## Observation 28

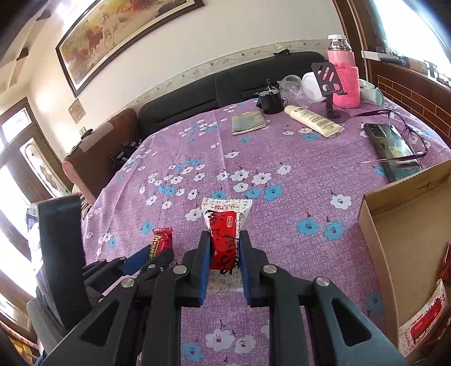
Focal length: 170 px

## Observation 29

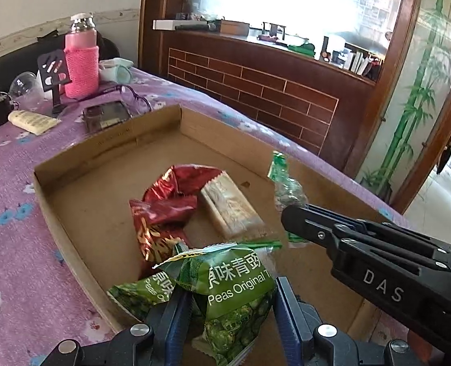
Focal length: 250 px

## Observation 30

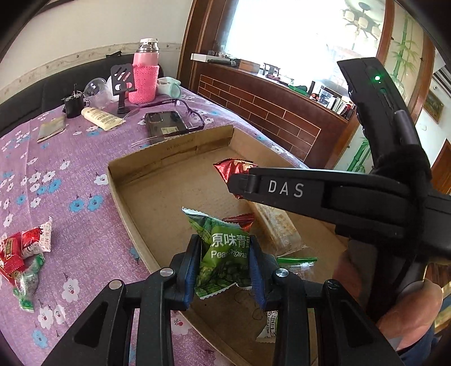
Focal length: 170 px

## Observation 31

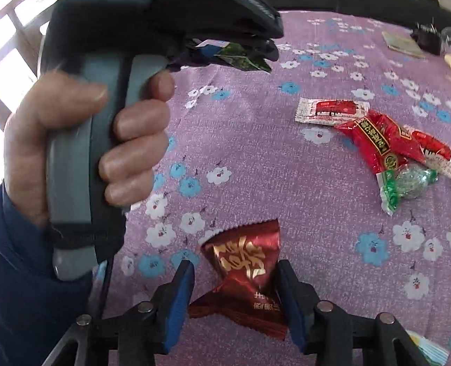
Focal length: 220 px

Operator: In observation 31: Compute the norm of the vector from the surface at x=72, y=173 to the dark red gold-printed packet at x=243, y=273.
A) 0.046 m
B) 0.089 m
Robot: B)
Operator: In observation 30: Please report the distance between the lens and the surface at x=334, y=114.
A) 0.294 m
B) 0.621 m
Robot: B)
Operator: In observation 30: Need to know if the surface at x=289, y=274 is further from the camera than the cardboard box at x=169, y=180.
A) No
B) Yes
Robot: A)
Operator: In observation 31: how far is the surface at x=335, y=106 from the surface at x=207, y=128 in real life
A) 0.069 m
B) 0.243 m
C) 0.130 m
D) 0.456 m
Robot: C)
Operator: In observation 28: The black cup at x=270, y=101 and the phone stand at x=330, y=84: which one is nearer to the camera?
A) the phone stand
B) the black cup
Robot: A)
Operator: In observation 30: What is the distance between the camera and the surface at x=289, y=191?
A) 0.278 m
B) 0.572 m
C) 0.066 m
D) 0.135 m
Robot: C)
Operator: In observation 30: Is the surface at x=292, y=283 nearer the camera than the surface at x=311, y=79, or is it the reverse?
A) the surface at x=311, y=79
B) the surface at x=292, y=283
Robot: B)
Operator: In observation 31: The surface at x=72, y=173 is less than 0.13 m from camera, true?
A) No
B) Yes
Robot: B)
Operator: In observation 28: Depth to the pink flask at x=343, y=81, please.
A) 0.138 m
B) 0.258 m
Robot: B)
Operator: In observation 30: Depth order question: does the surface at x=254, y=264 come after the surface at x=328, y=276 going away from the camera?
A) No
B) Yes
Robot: A)
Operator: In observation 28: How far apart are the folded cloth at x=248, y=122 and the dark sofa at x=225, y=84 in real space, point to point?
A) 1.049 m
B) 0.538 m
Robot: A)
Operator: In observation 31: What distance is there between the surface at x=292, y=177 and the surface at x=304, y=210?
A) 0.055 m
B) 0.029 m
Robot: B)
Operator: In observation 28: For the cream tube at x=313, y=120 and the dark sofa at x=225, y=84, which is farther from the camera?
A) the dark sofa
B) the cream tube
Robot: A)
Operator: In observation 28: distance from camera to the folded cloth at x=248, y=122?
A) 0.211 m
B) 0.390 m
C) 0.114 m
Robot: B)
